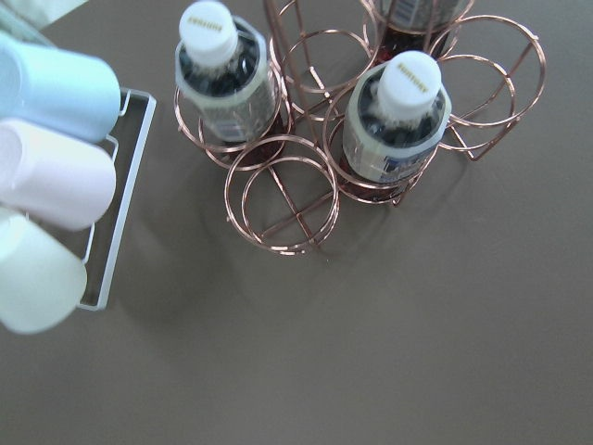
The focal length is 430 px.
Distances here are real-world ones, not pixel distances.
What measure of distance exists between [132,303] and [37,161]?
7.41 inches

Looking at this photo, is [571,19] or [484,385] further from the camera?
[571,19]

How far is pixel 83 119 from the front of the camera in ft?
1.184

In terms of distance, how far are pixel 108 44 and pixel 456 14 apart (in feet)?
1.242

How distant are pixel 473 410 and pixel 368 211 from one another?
0.208 metres

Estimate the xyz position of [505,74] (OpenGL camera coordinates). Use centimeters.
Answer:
(20.7, 15.0, -42.8)

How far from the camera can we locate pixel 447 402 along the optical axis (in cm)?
39.9

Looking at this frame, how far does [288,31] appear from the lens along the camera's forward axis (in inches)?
18.39

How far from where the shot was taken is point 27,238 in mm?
319

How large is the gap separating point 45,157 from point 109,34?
0.798 ft

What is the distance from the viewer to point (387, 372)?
0.410 metres

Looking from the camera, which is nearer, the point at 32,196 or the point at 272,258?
the point at 32,196

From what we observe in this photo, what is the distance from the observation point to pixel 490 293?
0.407 meters

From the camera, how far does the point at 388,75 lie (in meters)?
0.219

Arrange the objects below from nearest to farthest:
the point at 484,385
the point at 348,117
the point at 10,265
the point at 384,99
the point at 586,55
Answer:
the point at 384,99 < the point at 348,117 < the point at 10,265 < the point at 484,385 < the point at 586,55

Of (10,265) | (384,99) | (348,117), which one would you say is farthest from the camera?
(10,265)

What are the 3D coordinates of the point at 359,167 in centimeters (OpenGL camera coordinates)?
(4.4, 4.1, -30.5)

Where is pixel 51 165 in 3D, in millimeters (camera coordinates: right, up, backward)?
(-184, 45, -323)

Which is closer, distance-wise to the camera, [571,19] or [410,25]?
[410,25]

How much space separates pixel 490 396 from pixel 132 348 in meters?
0.352

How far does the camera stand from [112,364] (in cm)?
44.4

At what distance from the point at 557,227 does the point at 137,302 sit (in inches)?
16.60

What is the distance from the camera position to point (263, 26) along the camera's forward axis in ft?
1.544
